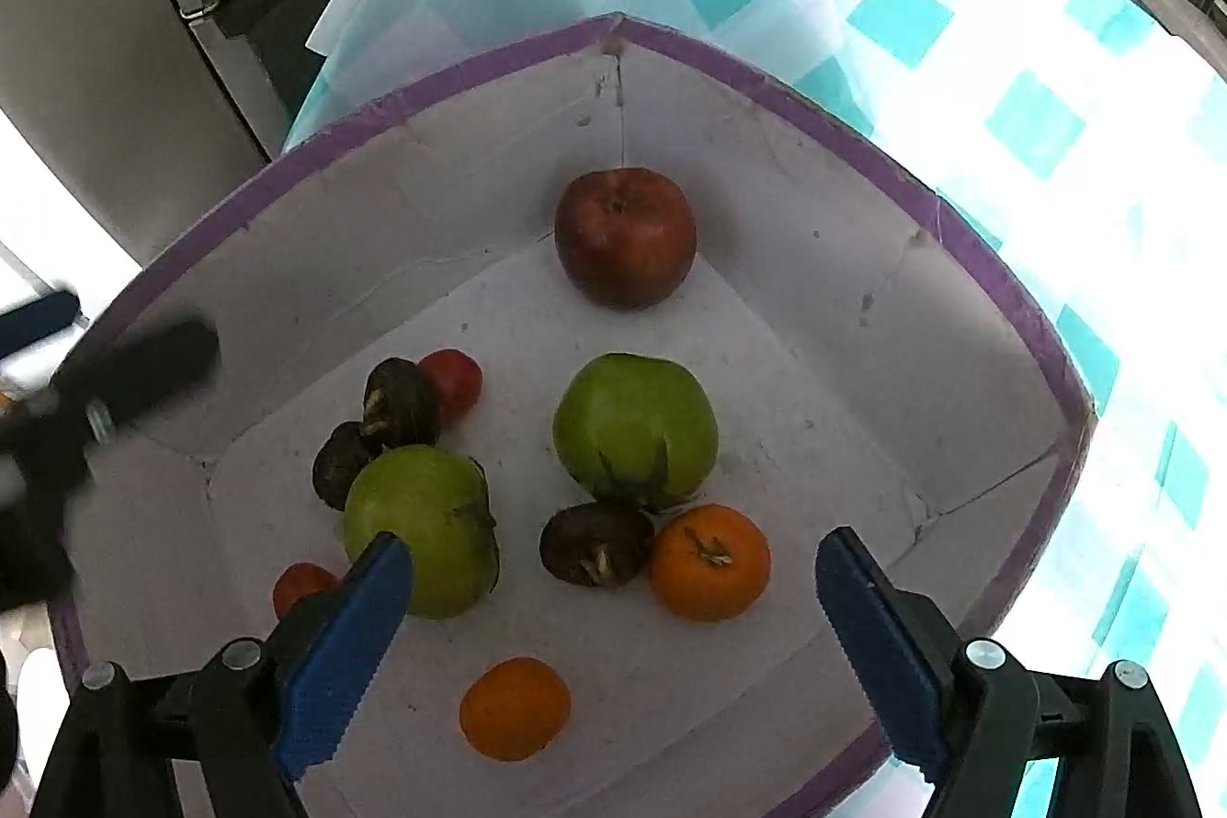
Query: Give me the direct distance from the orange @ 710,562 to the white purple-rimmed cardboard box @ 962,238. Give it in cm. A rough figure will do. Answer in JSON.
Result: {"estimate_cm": 14}
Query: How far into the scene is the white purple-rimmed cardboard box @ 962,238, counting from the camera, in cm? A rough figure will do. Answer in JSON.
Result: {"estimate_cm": 15}
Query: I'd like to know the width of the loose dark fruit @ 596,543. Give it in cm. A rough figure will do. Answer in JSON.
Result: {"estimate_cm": 4}
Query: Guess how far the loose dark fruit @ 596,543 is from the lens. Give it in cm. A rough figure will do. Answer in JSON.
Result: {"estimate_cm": 19}
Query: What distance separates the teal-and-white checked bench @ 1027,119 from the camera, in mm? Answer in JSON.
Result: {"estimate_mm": 253}
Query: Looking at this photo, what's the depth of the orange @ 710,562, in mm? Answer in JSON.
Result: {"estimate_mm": 184}
